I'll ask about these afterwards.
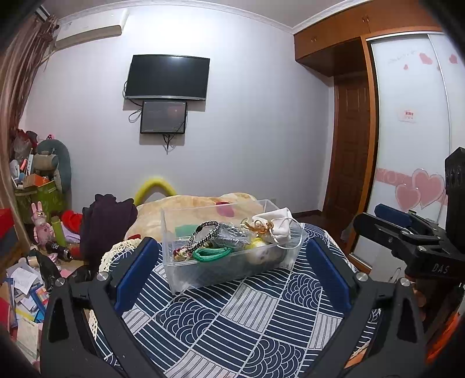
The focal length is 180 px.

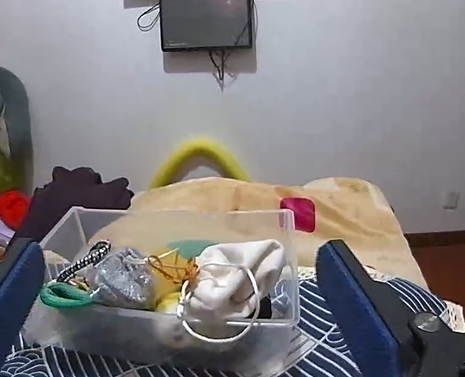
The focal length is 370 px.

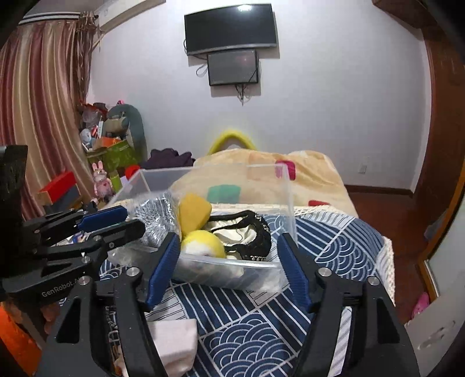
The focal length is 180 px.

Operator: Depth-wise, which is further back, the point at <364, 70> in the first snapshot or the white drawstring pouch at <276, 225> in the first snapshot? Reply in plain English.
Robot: The point at <364, 70> in the first snapshot is the more distant one.
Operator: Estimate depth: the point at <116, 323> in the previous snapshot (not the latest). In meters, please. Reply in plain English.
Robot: Roughly 0.28m from the viewpoint.
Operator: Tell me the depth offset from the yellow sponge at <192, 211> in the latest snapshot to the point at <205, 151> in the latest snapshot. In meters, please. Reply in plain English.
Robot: It's 1.45m deeper.
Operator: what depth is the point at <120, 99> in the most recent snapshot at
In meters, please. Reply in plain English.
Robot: Somewhere near 1.49m.
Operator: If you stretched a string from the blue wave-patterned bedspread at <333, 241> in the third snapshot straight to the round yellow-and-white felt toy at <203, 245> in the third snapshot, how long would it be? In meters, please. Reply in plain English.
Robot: About 0.16m, straight-line.
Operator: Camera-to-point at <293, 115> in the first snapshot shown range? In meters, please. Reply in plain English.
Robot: It's roughly 1.89m from the lens.
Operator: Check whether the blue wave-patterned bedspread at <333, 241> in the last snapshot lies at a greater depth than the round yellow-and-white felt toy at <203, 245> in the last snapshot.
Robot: yes
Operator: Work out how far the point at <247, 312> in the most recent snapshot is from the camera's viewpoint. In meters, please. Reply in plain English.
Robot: It's 0.16m away.
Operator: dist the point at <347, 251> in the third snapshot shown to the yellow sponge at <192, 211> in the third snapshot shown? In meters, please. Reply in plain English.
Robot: About 0.20m, straight-line.
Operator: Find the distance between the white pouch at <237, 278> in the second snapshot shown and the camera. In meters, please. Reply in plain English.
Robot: Looks like 0.27m.
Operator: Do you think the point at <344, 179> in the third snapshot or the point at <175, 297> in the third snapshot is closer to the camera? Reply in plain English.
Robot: I'd say the point at <175, 297> in the third snapshot.
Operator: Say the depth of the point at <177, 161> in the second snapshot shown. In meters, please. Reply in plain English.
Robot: 1.74m or so.
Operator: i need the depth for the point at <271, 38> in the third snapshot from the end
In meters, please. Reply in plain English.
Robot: The point at <271, 38> in the third snapshot from the end sits about 1.53m away.
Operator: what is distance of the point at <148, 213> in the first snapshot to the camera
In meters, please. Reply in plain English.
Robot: 0.78m.
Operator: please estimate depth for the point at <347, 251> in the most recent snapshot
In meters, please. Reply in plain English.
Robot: It's about 0.18m away.
